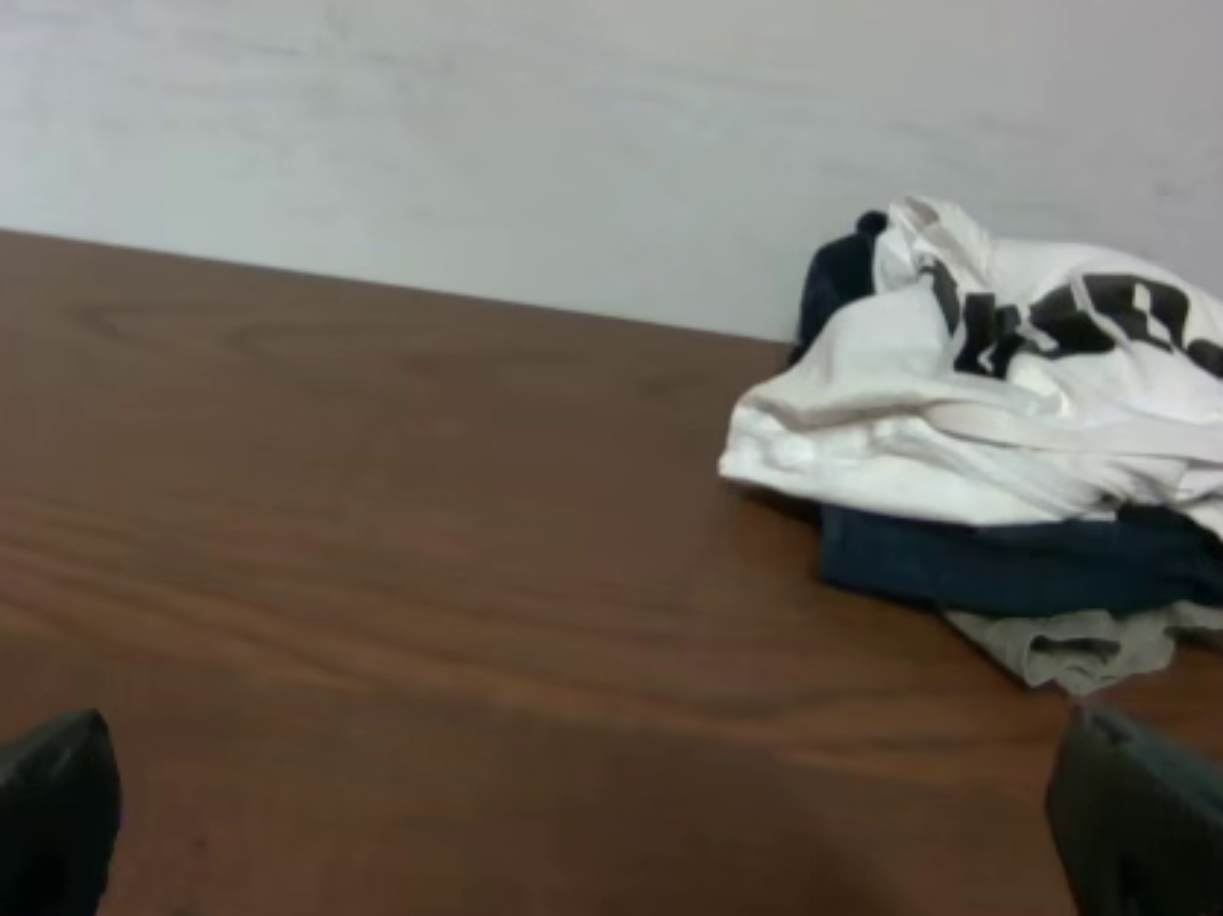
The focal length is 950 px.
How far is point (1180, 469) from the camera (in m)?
0.373
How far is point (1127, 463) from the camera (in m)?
0.378
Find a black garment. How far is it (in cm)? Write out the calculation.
Pixel: (1133, 563)
Endpoints: (1164, 604), (1169, 510)
Apparent size = √((1169 − 1164)² + (604 − 510)²) = 94 px
Real size ≈ 3.6 cm
Depth = focal length × real size ÷ apparent size = 950 × 3.6 ÷ 94 = 36.4 cm
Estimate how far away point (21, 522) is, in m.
0.381
